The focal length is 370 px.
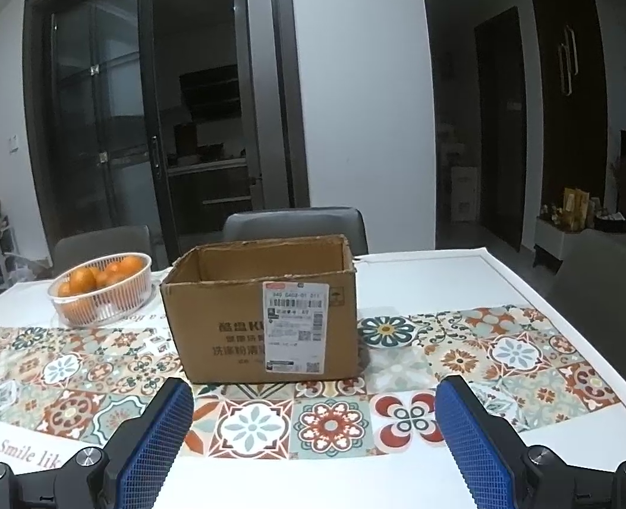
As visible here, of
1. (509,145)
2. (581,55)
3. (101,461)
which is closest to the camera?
(101,461)

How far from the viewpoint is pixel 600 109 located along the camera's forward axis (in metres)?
2.025

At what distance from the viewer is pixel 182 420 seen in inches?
3.95

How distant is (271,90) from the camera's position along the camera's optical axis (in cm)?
164.1

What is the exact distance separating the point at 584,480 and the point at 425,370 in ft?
1.375

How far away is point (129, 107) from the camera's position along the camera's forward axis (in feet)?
5.382

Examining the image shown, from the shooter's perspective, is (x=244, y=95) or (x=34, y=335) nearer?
(x=34, y=335)

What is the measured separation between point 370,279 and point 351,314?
0.342 meters

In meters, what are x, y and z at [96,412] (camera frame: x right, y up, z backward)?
(-0.297, -0.210, -0.404)

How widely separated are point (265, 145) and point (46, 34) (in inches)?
61.87

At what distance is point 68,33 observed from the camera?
146.8 centimetres

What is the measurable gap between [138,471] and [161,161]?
1873 mm

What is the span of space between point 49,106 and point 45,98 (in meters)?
0.060

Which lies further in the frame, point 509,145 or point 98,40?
point 509,145

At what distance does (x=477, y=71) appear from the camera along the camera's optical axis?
3163 mm

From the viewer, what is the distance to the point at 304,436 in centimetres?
36.8

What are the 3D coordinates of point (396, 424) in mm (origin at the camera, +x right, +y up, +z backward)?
(94, -189, -372)

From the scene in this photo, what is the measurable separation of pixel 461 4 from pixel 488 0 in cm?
37.6

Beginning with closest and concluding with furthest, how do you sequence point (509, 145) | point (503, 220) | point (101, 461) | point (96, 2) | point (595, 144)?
point (101, 461) < point (96, 2) < point (595, 144) < point (509, 145) < point (503, 220)

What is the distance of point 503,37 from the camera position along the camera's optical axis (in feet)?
8.121

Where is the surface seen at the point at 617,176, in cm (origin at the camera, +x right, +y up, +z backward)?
(237.0, 65.9, -208.0)

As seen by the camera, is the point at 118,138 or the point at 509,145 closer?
the point at 118,138

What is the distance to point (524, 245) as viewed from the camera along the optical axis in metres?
2.692
